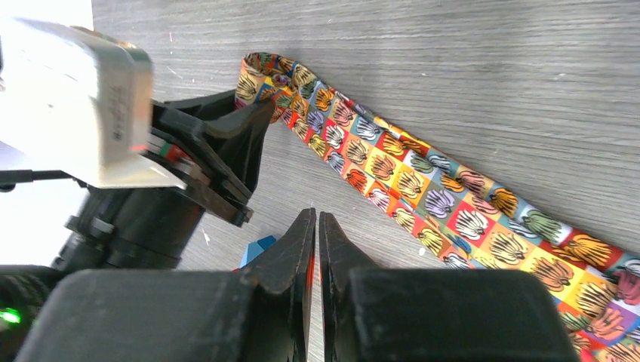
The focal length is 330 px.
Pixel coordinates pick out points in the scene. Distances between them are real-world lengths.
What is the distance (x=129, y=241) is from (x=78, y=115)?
0.085 metres

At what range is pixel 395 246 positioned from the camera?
0.800 feet

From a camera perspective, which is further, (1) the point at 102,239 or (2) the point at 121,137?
(1) the point at 102,239

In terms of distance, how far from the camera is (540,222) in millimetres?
174

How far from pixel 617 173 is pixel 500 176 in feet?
0.170

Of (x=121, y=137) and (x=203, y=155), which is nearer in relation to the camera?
(x=121, y=137)

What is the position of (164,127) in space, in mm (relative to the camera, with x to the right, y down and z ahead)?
(-78, -27, 160)

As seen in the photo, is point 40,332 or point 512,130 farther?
point 512,130

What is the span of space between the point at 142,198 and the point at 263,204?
164mm

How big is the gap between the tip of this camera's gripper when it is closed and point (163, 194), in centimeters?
8.6

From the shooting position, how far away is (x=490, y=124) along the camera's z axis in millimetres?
191

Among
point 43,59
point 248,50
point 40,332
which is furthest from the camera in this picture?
point 248,50

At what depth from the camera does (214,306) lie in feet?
0.105

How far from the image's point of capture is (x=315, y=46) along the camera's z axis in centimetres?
25.9

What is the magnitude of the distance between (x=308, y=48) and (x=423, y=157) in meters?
0.132

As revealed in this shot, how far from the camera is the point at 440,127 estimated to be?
0.210 meters

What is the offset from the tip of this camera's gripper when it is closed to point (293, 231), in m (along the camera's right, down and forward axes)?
(-0.007, 0.000, -0.036)

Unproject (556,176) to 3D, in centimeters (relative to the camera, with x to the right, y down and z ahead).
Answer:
(12.7, -0.3, 17.6)

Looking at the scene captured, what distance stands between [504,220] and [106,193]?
21.9cm

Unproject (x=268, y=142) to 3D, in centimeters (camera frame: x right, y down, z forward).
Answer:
(-5.1, -3.8, 31.1)

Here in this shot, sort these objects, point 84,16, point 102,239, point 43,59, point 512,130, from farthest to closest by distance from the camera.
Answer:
point 84,16 → point 512,130 → point 102,239 → point 43,59

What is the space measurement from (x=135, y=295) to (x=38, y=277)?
0.156m

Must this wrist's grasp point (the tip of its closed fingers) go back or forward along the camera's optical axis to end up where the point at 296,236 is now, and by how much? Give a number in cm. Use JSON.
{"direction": "back", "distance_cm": 4.1}

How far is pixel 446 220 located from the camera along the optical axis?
20.5 centimetres

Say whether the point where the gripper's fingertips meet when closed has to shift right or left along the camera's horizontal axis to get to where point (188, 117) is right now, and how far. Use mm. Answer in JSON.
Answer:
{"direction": "left", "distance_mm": 63}

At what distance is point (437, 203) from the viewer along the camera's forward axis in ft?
0.680

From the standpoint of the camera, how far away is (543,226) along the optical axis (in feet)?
0.568
